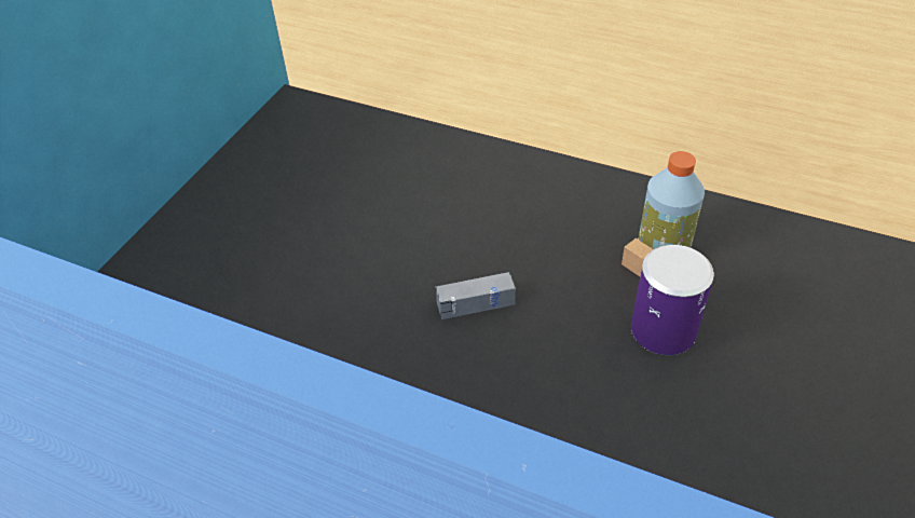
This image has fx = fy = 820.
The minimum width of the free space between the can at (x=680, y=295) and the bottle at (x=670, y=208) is 7 cm.
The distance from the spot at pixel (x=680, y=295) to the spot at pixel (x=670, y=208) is 14 cm.
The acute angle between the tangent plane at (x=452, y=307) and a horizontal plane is 89 degrees.
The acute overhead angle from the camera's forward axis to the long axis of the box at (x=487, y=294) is 79 degrees.
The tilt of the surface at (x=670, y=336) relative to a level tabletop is 90 degrees.
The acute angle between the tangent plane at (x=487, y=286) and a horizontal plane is 0 degrees.
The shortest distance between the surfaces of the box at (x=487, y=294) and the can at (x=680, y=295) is 14 cm.
